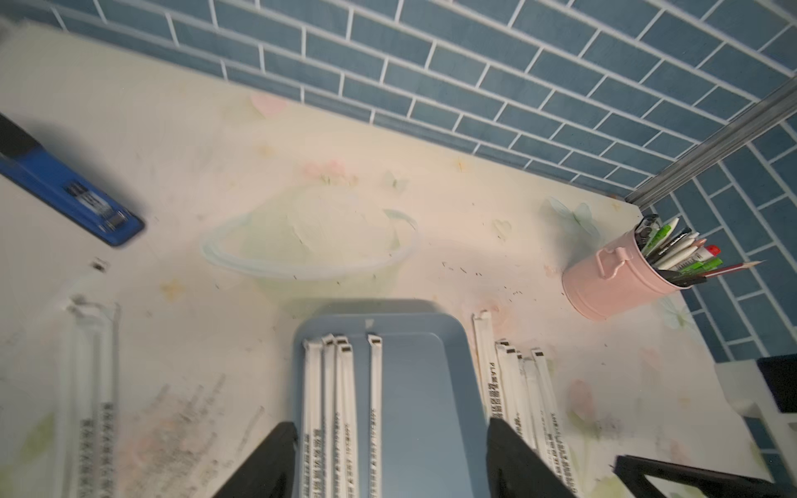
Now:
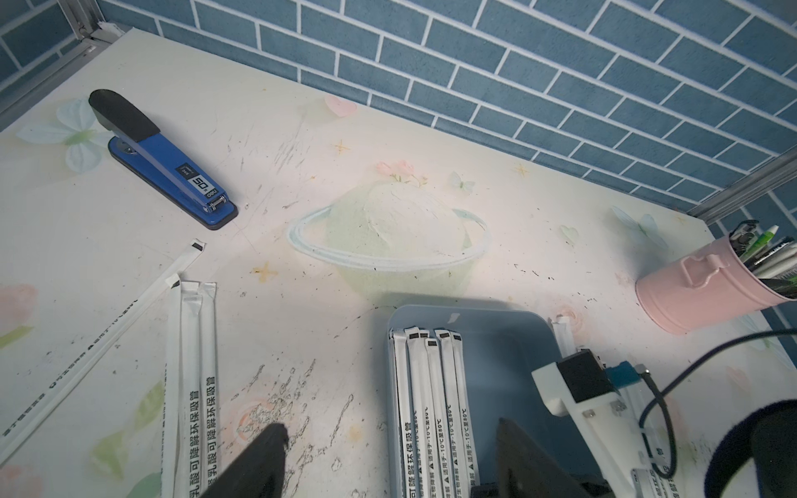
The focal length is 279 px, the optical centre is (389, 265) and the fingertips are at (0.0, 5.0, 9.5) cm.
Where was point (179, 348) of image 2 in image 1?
[73, 376]
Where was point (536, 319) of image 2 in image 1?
[451, 320]
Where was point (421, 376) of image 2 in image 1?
[333, 383]
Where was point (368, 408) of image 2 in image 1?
[279, 419]
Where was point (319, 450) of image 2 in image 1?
[224, 464]
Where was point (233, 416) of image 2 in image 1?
[132, 440]
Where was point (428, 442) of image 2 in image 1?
[335, 446]
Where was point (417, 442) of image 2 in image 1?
[324, 447]
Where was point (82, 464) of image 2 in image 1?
out of view
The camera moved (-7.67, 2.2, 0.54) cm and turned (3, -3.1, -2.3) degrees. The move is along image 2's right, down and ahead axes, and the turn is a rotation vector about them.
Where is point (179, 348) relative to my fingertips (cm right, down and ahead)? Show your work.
Same point in image 1: (73, 376)
Lens distortion: small
Corrected for the turn = (73, 376) rotated by (-3, 3.1, 2.3) degrees = (95, 374)
Shift in x = 95 - 179 = -84 px
Pixels from centre = 95 - 389 = -294 px
Depth = (focal length × move right - pixels from centre × move ahead) / shift = (279 × (-7.67) - (-294) × 0.54) / (-84) = (-2139.93 - (-158.76)) / (-84) = -1981.17 / (-84) = 23.6 cm
Right of the camera ≈ -17.7 cm
Down from the camera ≈ 6.5 cm
From the fingertips = (right, down, depth) - fingertips = (-17.7, 6.5, 23.6) - (0.0, 5.0, 9.5) = (-17.7, 1.5, 14.1) cm
Between the fingers? no
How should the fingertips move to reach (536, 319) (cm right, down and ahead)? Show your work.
Same point in image 1: (451, 320)
Lens distortion: small
Corrected for the turn = (451, 320) rotated by (-3, 3.1, 2.3) degrees = (465, 339)
Shift in x = 465 - 536 = -71 px
Pixels from centre = 465 - 389 = 76 px
Depth = (focal length × move right - pixels from centre × move ahead) / shift = (279 × (-7.67) - 76 × 0.54) / (-71) = (-2139.93 - 41.04) / (-71) = -2180.97 / (-71) = 30.7 cm
Right of the camera ≈ 16.1 cm
Down from the camera ≈ 5.5 cm
From the fingertips = (right, down, depth) - fingertips = (16.1, 5.5, 30.7) - (0.0, 5.0, 9.5) = (16.1, 0.5, 21.2) cm
Between the fingers? no
